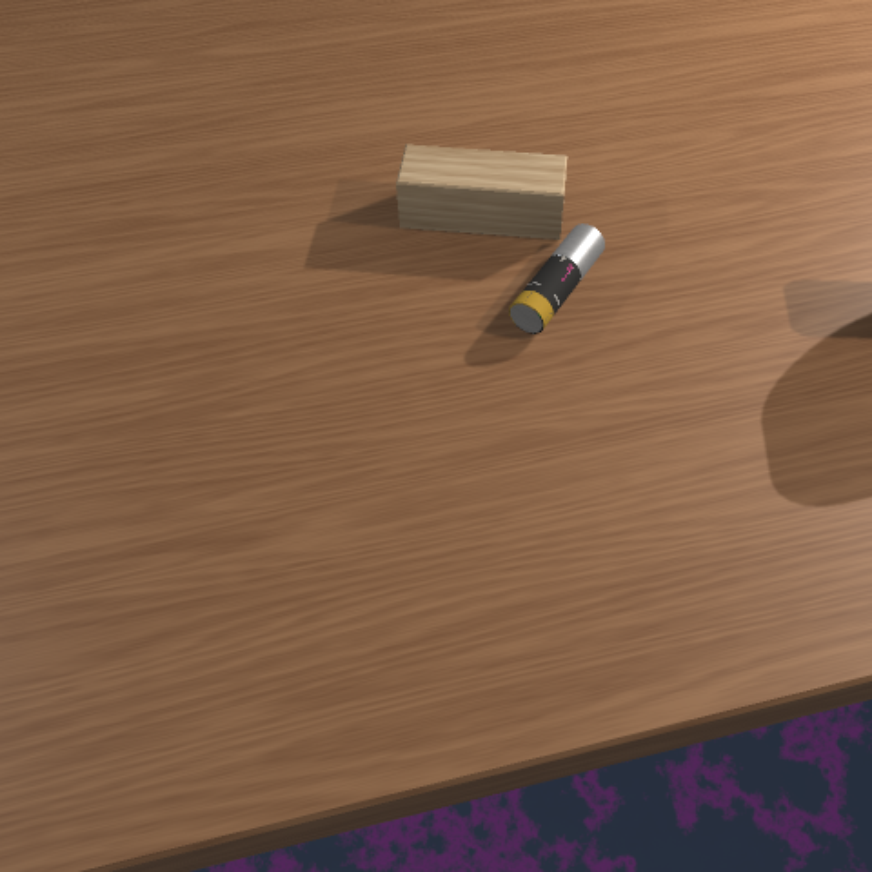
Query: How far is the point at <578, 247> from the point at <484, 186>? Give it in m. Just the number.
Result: 0.063
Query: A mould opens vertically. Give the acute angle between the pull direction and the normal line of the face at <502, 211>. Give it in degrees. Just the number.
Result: 90
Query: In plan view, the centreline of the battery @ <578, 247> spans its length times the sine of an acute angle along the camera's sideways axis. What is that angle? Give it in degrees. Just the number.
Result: 36
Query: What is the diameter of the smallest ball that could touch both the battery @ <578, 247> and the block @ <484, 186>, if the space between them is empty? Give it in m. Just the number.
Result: 0.007
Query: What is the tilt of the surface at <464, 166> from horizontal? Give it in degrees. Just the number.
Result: 0
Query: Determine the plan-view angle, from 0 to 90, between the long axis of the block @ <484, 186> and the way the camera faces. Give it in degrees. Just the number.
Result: 79
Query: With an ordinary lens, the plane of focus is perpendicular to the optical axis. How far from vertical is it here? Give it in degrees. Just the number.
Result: 54
